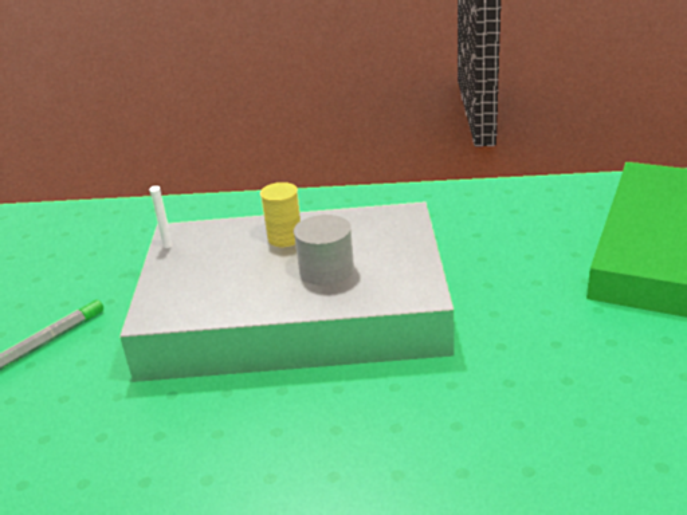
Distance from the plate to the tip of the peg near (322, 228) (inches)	1.1
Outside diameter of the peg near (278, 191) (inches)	0.9
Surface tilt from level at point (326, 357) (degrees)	90
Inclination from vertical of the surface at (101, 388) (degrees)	90
